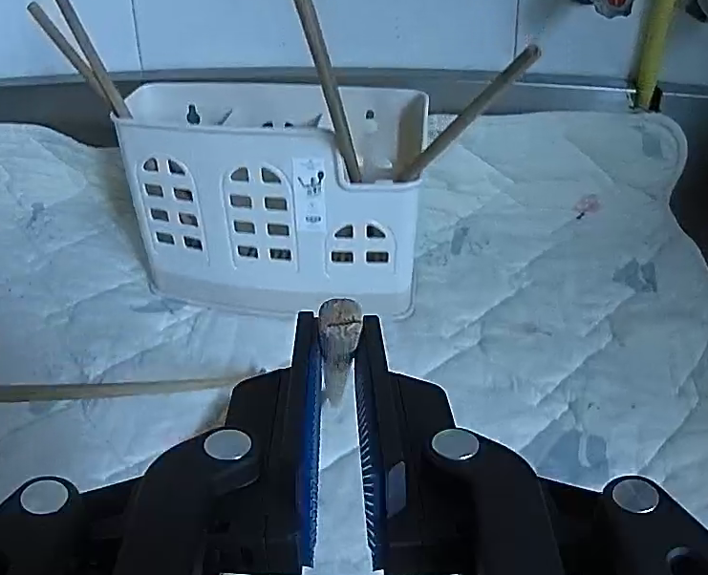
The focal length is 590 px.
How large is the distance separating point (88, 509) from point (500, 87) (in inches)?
9.89

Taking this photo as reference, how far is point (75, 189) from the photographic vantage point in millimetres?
516

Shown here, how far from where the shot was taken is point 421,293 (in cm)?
42.0

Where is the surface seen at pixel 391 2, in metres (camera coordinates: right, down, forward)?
(0.032, -0.227, 0.431)

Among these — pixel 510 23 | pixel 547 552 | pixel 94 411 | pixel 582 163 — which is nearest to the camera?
pixel 547 552

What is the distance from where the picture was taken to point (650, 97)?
44.6cm

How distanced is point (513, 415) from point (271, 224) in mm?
186

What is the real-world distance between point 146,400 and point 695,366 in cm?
35.3

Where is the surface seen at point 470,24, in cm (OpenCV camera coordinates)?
(9.8, -21.2, 43.9)

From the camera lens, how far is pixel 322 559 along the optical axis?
0.883 ft

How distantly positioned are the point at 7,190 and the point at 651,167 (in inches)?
24.21

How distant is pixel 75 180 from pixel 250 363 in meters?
0.29

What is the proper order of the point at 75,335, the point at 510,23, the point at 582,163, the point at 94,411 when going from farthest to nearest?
the point at 582,163 > the point at 510,23 > the point at 75,335 > the point at 94,411

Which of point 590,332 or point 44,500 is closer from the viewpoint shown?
point 44,500

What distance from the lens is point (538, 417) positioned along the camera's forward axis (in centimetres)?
33.2

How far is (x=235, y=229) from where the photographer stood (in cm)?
36.5

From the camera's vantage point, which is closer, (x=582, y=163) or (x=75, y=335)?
(x=75, y=335)

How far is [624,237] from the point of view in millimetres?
462

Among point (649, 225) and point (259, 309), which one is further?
point (649, 225)

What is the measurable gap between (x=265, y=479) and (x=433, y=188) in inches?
16.93

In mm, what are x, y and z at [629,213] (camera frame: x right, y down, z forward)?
(246, -58, 482)

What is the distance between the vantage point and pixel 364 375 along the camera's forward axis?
4.20 inches

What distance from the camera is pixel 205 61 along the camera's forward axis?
0.47 m
